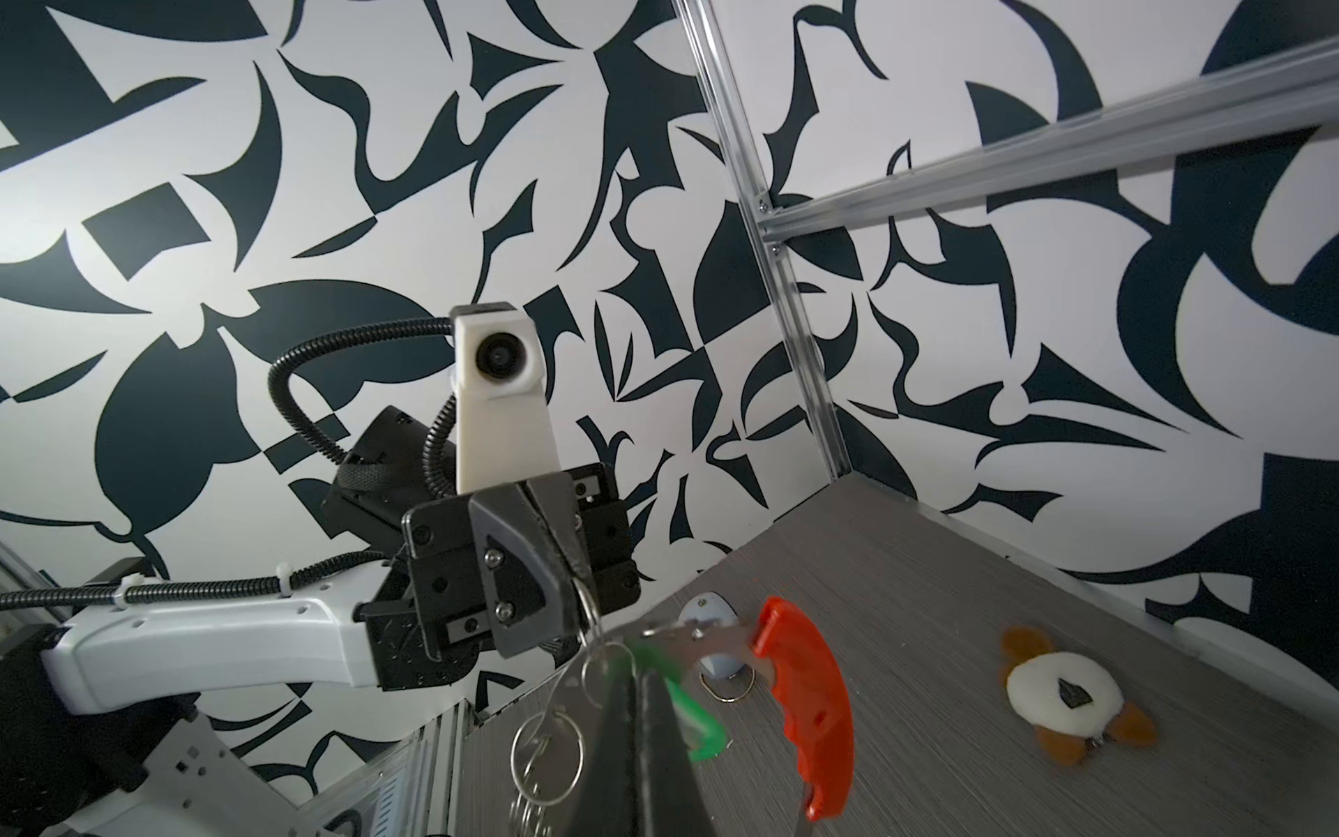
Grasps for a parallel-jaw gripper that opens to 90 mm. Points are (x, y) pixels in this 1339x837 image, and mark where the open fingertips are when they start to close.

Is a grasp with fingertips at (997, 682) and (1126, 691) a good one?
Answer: Yes

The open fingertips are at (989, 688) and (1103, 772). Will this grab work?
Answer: Yes

